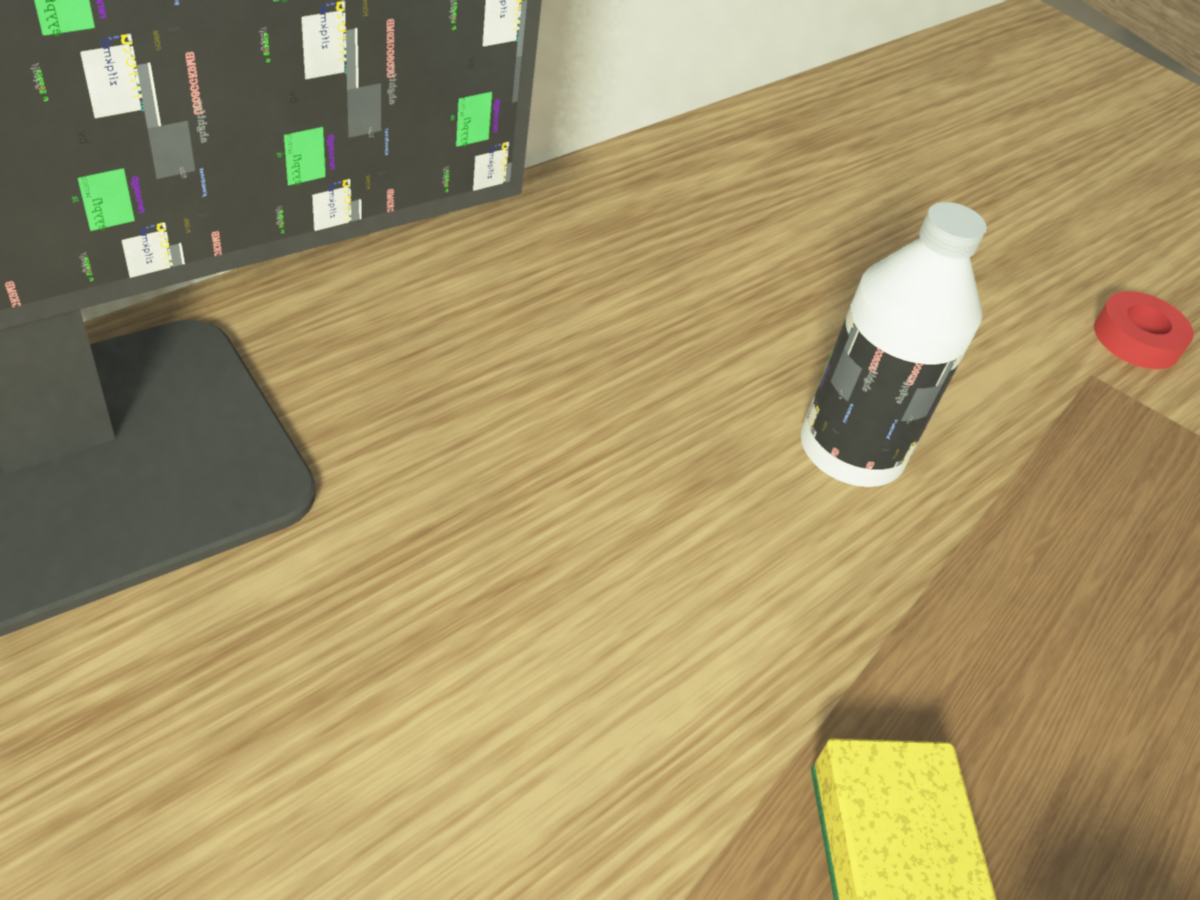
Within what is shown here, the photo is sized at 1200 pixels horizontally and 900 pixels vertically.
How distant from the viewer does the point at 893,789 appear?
49.1 cm

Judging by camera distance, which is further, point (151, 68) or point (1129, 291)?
point (1129, 291)

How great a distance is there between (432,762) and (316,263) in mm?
363

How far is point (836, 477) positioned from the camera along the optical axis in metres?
0.658

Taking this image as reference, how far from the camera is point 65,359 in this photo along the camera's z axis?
53.7 cm

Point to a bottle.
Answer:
(897,352)

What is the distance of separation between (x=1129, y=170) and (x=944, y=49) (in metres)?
0.222

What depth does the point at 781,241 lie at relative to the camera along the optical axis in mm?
815

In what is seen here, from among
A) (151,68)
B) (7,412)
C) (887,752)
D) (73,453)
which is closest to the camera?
(151,68)

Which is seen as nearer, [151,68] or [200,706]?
[151,68]

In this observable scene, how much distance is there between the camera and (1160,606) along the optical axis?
2.054 ft

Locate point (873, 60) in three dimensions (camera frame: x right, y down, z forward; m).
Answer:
(0.257, -0.366, 1.032)

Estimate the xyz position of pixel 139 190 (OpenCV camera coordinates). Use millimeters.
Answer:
(-204, -115, 487)

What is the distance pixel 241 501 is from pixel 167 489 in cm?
3.9

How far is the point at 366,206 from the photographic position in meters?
0.565

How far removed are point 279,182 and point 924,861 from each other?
42.5 cm

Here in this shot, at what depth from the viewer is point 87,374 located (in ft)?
1.806

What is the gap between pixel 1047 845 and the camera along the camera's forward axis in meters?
0.517
